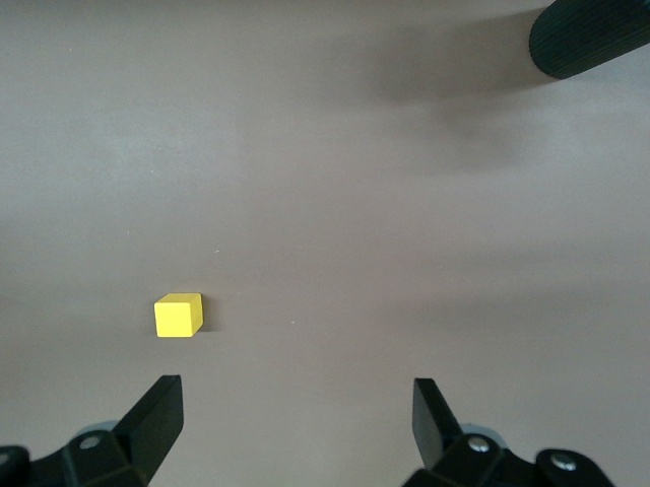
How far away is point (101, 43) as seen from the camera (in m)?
0.524

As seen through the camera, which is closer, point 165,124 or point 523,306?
point 165,124

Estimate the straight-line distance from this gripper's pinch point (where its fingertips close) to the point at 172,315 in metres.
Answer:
0.416

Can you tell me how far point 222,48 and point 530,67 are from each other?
41.4cm

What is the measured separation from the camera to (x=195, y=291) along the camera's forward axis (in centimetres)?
57.8

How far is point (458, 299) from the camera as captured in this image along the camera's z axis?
57.5 centimetres

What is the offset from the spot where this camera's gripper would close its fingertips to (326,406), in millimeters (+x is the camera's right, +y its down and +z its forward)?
(9, 189, 440)

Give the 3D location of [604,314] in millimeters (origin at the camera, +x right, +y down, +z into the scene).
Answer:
(410, 102, 575)

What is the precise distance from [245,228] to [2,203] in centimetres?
35.2

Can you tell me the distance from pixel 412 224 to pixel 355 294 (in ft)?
0.427

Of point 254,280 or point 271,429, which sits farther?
point 271,429

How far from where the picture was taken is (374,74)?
0.527 m

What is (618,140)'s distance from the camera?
0.537 metres

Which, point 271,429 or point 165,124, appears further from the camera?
point 271,429

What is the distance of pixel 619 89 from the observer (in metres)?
0.526

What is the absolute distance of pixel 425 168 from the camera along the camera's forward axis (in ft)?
1.792

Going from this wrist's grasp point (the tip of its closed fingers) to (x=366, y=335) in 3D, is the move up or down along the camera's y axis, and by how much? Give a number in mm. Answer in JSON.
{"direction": "down", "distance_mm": 75}

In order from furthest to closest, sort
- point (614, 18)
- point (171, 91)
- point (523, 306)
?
1. point (523, 306)
2. point (171, 91)
3. point (614, 18)

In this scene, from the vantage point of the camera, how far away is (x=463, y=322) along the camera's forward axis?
0.580m

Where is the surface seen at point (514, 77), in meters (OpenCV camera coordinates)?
(0.252, -0.226, 0.525)

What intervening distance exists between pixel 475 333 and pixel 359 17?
47.3 centimetres

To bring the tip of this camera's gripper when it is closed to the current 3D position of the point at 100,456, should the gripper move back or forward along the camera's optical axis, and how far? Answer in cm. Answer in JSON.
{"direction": "back", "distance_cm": 6.2}

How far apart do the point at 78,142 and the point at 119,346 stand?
11.96 inches

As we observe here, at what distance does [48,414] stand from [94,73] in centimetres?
52.2

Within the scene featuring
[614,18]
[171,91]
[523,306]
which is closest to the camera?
[614,18]

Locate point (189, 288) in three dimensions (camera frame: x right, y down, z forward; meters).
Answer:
(-0.203, 0.064, 0.578)

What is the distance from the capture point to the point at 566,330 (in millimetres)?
580
